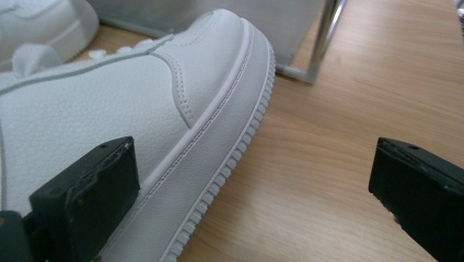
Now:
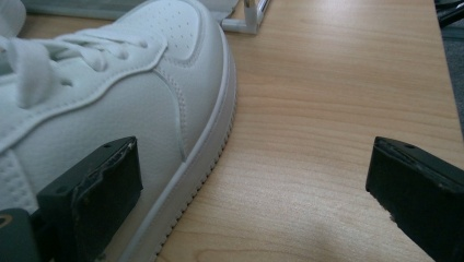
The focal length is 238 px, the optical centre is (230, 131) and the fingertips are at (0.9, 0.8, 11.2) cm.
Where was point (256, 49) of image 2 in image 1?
[313, 99]
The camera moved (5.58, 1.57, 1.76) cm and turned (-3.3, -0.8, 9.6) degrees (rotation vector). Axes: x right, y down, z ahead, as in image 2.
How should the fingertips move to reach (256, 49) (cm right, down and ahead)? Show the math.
Match in image 1: (313, 99)
Lens distortion: small
Corrected for the turn = (313, 99) rotated by (3.3, 0.8, -9.6) degrees = (310, 71)
Shift in x = 310 - 256 = 54 px
Pixels from centre = 310 - 230 = 80 px
Depth = (focal length * move right - pixels from centre * move ahead) / shift = (238 * 5.58 - 80 * 1.76) / 54 = (1328.04 - 140.8) / 54 = 1187.24 / 54 = 22.0 cm
Right of the camera = (x - centre x) * depth / focal length = (256 - 230) * 22.0 / 238 = 2.4 cm
Down from the camera = (y - centre y) * depth / focal length = (49 - 131) * 22.0 / 238 = -7.6 cm
From the fingertips = (right, down, depth) - fingertips = (2.4, -7.6, 22.0) - (0.9, 0.8, 11.2) = (1.5, -8.4, 10.8) cm
Is that point where the fingertips would close? no
